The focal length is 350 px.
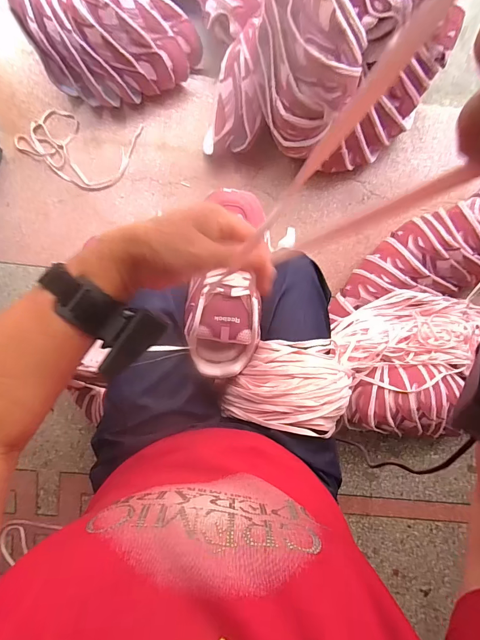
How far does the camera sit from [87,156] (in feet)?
3.352

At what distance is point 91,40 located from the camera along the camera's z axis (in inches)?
36.79

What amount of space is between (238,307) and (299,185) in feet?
2.117

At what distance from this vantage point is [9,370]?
0.858 feet

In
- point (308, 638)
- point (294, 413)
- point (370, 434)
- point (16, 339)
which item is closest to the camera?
point (308, 638)

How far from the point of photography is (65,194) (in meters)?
1.012

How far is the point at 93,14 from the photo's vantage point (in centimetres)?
91.6

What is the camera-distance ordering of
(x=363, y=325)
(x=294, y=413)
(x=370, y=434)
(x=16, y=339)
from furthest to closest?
(x=370, y=434)
(x=363, y=325)
(x=294, y=413)
(x=16, y=339)

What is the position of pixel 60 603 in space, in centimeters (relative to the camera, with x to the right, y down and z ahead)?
(-9.6, 15.2, 16.3)

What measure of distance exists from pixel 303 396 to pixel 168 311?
22.1 cm

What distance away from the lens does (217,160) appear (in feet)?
3.343

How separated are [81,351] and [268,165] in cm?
86.6

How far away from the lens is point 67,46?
3.057 ft

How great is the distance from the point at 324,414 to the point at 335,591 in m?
0.299

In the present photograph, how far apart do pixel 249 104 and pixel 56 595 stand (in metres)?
1.006

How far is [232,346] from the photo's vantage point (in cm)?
53.2

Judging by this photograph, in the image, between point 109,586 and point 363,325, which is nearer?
point 109,586

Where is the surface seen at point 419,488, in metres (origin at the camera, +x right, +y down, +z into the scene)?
(0.521, 0.496, 0.930)

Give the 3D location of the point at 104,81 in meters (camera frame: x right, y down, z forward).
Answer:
(-0.322, -0.541, 0.996)

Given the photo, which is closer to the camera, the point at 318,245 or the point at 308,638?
the point at 308,638

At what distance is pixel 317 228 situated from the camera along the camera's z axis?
1.016 meters

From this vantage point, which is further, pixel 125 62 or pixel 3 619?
pixel 125 62

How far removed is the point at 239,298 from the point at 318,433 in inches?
8.54
